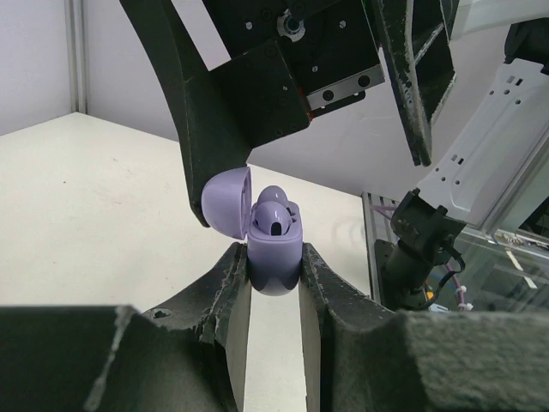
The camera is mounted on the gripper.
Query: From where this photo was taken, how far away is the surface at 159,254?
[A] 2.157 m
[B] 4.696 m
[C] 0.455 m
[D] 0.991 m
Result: [C]
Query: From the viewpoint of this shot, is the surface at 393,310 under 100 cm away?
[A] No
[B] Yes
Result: [B]
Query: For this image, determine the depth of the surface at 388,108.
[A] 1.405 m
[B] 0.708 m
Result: [B]
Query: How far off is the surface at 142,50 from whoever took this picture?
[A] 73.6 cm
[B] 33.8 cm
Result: [A]
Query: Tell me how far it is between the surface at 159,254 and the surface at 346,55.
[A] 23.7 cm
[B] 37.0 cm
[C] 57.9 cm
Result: [B]
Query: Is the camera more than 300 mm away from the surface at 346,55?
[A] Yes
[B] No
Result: [B]
